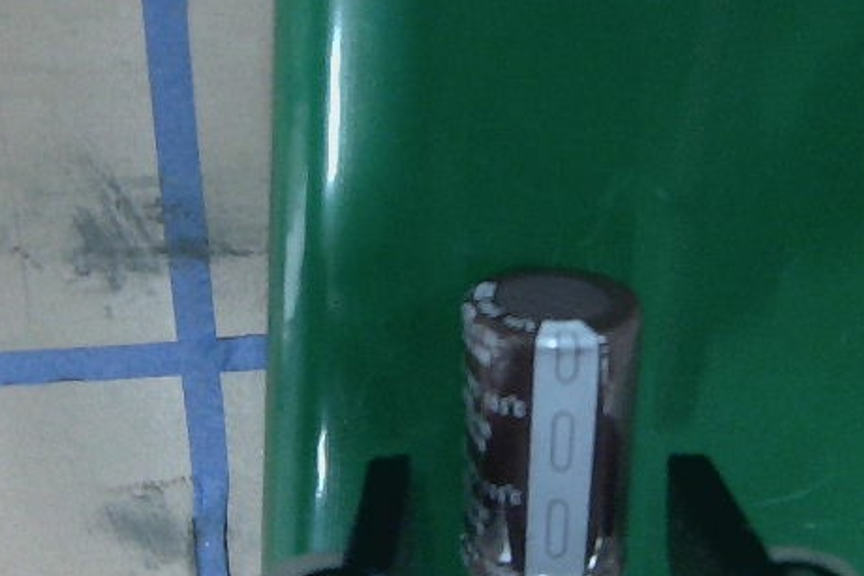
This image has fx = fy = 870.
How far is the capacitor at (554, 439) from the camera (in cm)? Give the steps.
Physical size ≈ 2.6 cm
Edges: (466, 439), (628, 439)
Size in pixels = 628 - 466 = 162 px
Distance = focal length * physical size / size in pixels = 870 * 2.6 / 162 = 14.0 cm
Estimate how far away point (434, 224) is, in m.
0.156
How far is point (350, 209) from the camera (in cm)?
15.4
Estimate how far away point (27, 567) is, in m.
0.247
